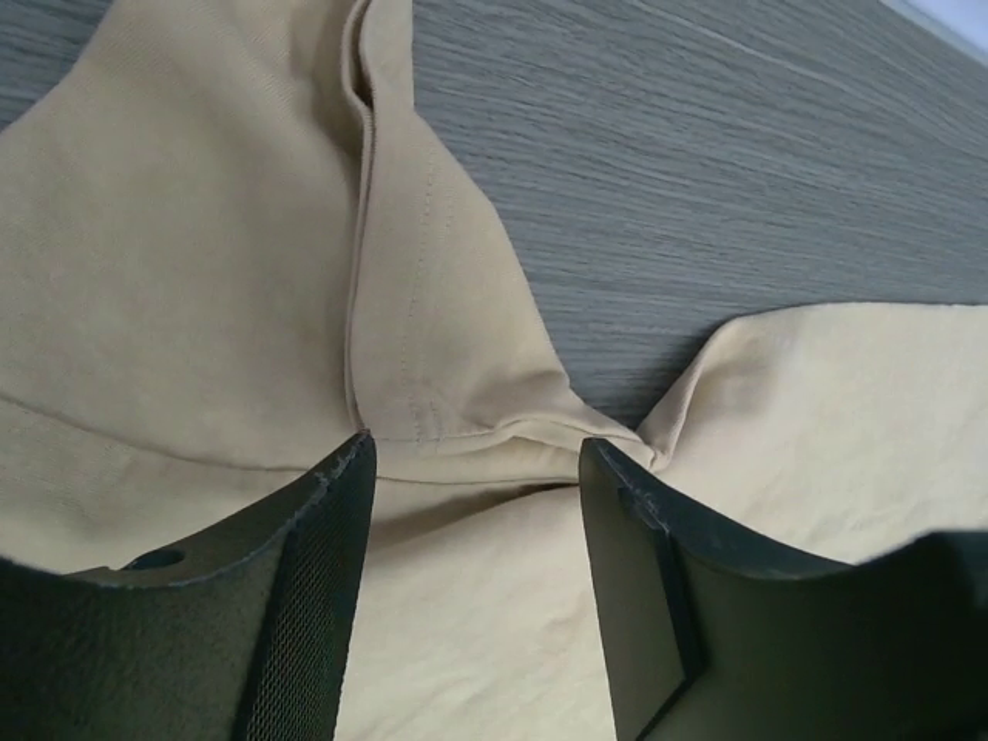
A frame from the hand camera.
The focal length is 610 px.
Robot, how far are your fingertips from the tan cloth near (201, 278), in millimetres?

~82 millimetres

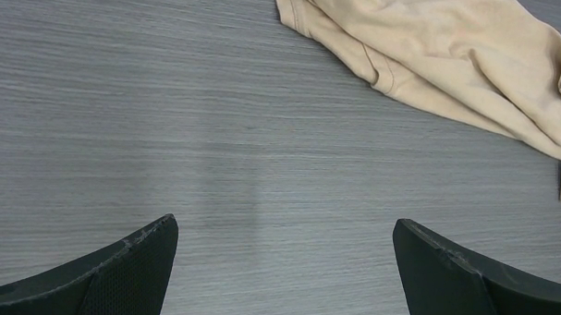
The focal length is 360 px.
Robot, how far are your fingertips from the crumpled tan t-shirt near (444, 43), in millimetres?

~308 millimetres

